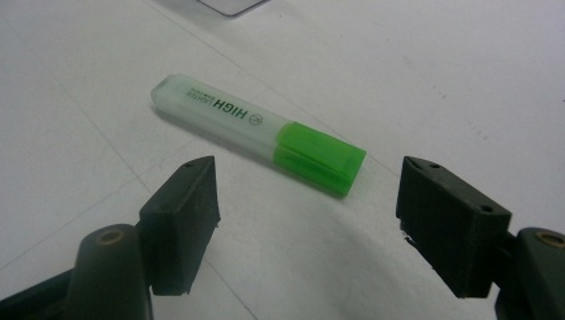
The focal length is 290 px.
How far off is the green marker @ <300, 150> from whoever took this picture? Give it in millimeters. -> 138
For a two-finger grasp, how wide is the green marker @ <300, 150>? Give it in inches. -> 0.9
